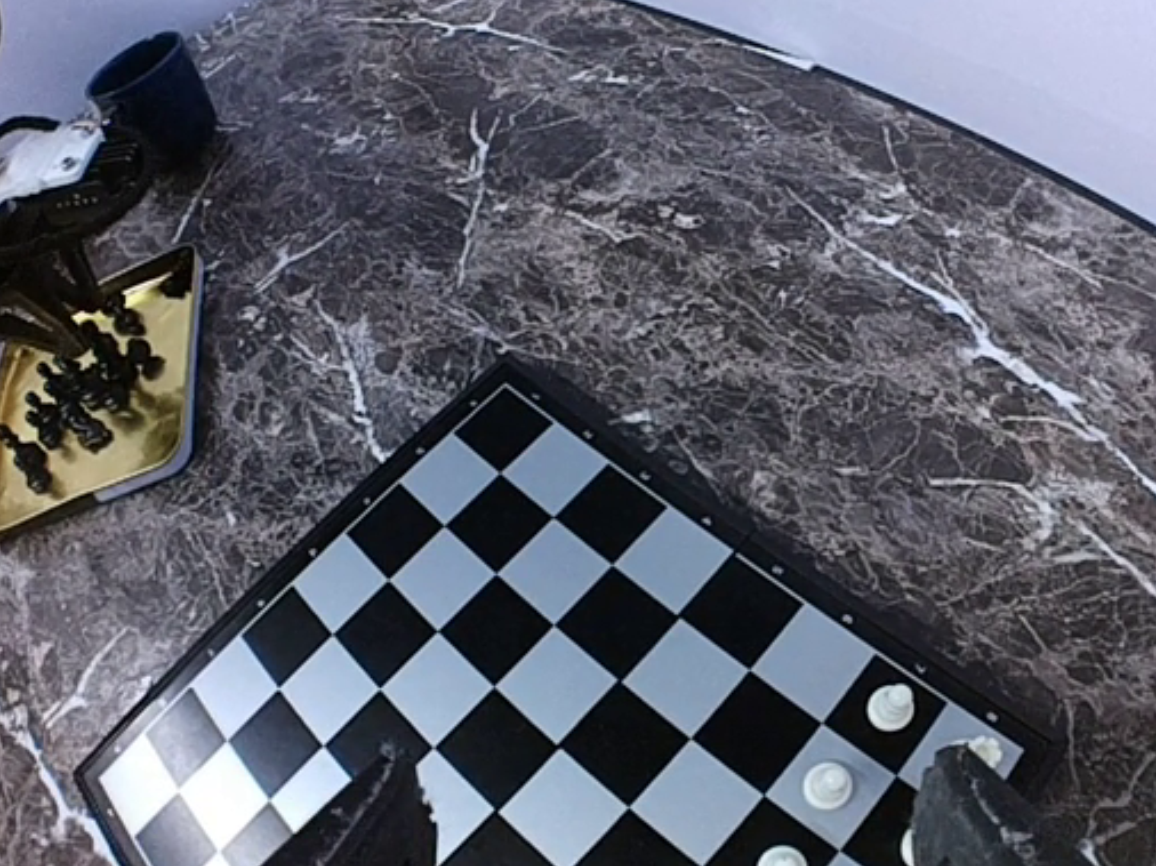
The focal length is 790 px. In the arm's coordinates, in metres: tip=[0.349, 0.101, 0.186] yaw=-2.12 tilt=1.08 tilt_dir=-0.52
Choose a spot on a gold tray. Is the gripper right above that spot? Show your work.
Gold tray: at (151, 446)
Spot straight below the gripper: (705, 855)
Gap right in the image ~ -0.291 m
Gap up in the image ~ 0.177 m
Image right, in the arm's axes = (cos(yaw), sin(yaw)) = (cos(-2.12), sin(-2.12)) = (-0.522, -0.853)
Image up, in the arm's axes = (-sin(yaw), cos(yaw)) = (0.853, -0.522)
Move = gap right * image right + gap up * image up = -0.291 * (-0.522, -0.853) + 0.177 * (0.853, -0.522) = (0.303, 0.156) m
New position = tip + move = (0.349, 0.101) + (0.303, 0.156) = (0.652, 0.257) m
Length of the move = sqrt(0.303**2 + 0.156**2) = 0.341 m
Lined up (within 0.02 m)? 0.341 >= 0.02, so no
